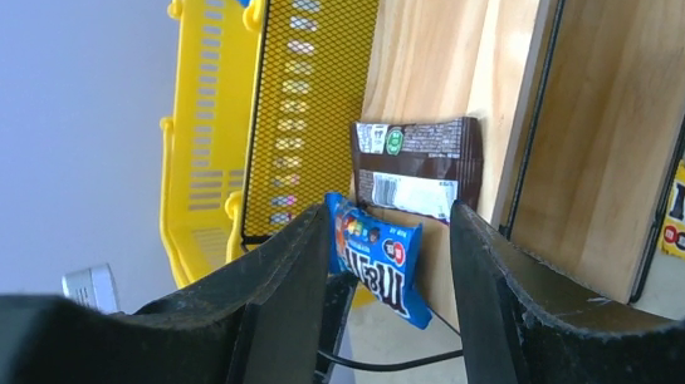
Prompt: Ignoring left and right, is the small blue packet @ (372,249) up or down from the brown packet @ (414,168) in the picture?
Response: down

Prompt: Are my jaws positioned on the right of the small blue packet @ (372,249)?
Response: yes

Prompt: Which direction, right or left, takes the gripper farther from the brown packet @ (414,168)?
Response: left

